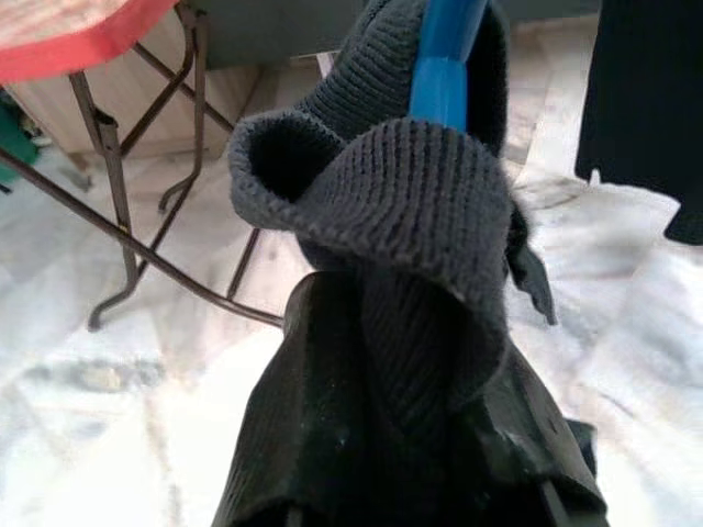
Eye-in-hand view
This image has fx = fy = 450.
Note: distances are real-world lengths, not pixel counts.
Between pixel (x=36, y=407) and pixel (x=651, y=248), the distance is 133.3cm.
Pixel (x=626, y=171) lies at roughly 79.4cm from the camera.
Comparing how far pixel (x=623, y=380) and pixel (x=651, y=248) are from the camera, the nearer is pixel (x=623, y=380).
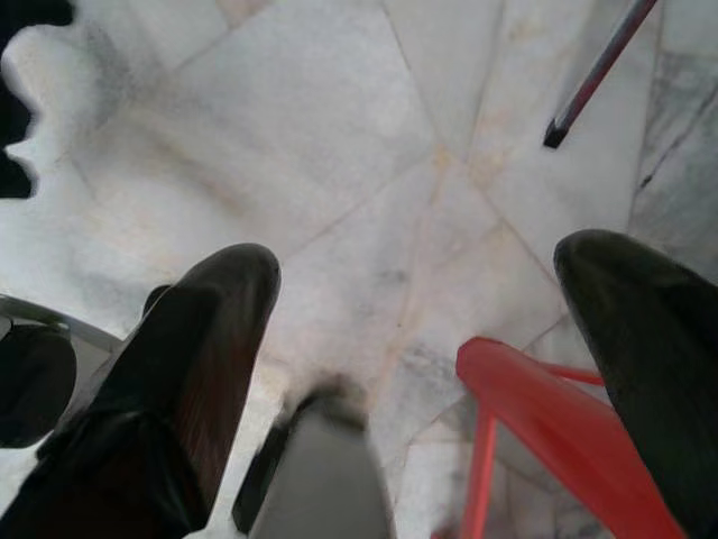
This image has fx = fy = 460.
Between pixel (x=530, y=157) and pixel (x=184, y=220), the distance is 51.6cm.
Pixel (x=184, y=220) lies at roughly 65.2cm from the camera.
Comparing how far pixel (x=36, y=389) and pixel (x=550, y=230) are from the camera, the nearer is pixel (x=36, y=389).
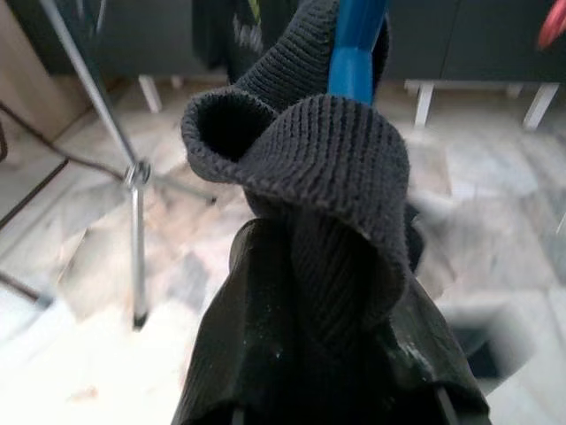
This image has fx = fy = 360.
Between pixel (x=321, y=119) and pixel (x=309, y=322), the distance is 3.5cm.
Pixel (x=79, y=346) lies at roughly 85.0cm from the camera.
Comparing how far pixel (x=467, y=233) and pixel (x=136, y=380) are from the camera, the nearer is pixel (x=136, y=380).
